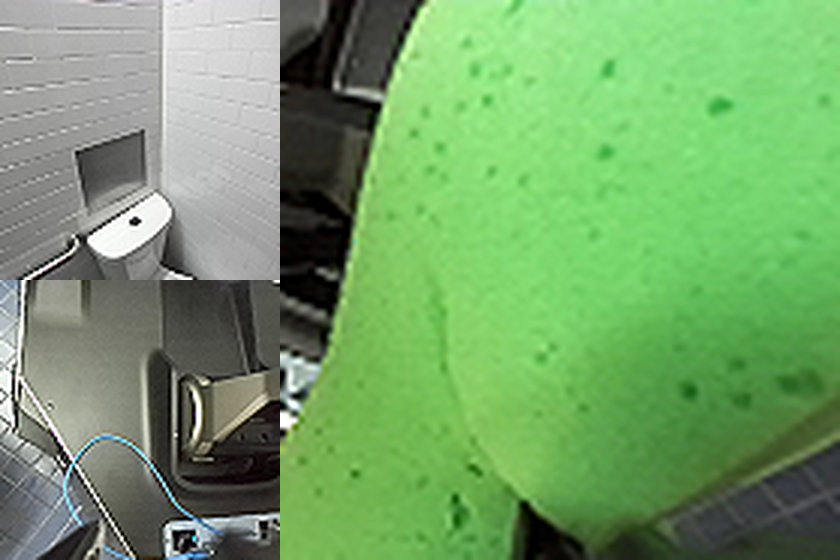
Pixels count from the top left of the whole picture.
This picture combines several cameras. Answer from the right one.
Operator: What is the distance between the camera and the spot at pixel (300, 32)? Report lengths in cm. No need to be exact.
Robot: 42 centimetres
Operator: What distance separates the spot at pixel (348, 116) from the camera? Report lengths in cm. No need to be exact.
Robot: 35 centimetres
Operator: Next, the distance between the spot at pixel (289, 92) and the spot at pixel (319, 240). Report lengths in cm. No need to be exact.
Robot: 19 centimetres
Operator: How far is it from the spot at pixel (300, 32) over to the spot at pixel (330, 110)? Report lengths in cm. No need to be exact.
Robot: 13 centimetres
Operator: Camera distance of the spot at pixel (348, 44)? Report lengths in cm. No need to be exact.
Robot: 45 centimetres
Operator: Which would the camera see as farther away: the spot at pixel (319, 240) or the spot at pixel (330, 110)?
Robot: The spot at pixel (330, 110)
